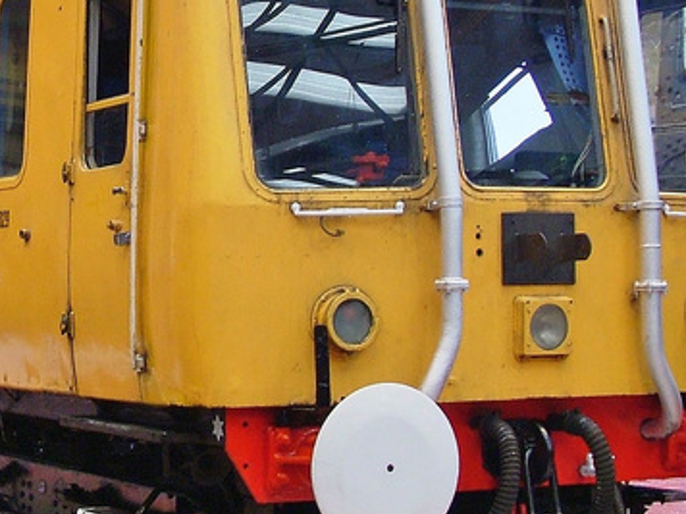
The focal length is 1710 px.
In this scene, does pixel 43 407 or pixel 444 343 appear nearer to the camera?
pixel 444 343

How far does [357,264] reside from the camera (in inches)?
227

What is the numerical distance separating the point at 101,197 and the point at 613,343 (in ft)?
6.22

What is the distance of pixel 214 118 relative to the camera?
5.64 m

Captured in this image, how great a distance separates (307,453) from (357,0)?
158 centimetres

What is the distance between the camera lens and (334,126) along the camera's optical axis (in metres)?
5.87

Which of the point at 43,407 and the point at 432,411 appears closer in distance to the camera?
the point at 432,411

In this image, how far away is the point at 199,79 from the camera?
224 inches

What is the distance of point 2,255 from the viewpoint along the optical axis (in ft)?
22.4

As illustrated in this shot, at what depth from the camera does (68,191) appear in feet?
20.8

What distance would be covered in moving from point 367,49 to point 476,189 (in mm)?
619

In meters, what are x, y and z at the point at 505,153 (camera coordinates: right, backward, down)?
(0.57, -6.08, -0.37)

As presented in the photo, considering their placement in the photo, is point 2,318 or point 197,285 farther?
point 2,318

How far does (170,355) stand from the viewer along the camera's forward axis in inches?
222

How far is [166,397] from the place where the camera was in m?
5.67

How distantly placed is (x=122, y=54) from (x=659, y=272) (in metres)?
2.07

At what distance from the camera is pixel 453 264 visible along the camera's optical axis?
5726 millimetres

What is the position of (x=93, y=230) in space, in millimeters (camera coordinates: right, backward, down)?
(-901, -6127, -97)

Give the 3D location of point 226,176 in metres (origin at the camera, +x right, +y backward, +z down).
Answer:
(-0.38, -5.60, -0.27)

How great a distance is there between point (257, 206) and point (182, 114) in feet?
1.33

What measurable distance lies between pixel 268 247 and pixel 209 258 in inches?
8.4
